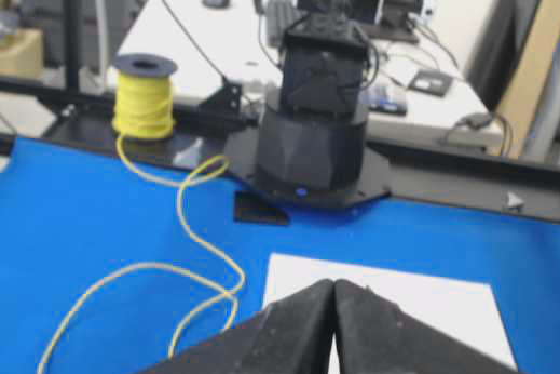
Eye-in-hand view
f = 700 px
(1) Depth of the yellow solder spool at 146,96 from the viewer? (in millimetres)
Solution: 773 mm
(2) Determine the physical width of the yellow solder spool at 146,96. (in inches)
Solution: 2.5 in
